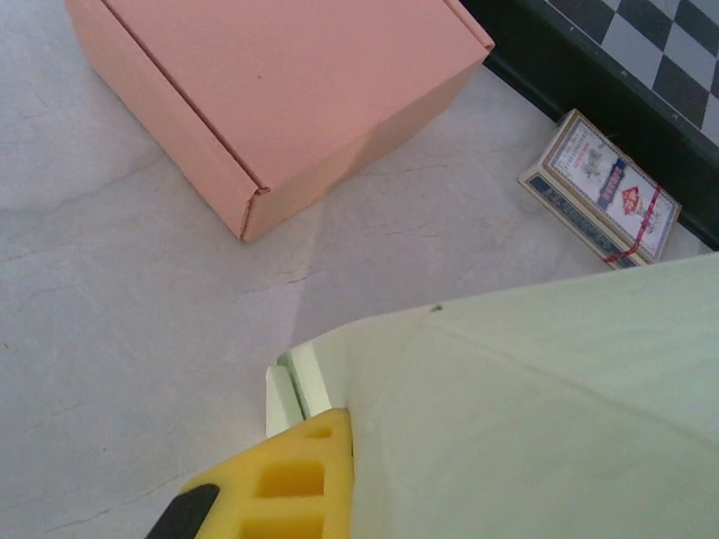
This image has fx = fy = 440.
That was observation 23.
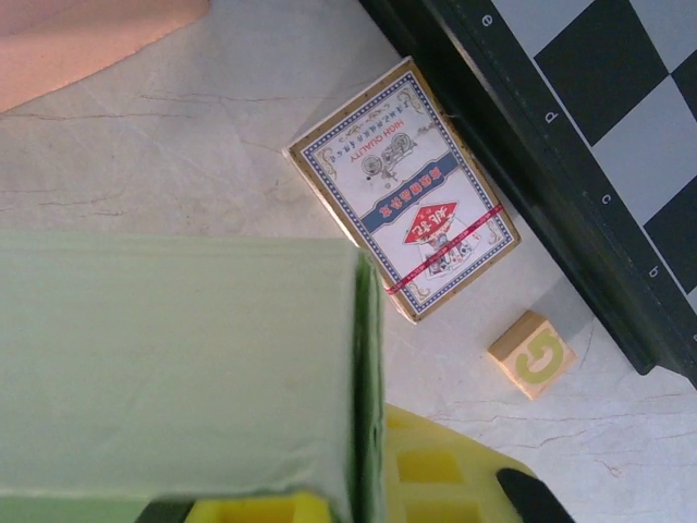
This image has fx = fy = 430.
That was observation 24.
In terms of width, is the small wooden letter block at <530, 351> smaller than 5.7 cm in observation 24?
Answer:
yep
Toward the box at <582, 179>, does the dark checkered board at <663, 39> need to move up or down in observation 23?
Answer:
down
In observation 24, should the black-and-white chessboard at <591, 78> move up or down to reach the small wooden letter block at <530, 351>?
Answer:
down
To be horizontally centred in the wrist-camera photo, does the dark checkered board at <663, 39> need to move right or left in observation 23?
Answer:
left
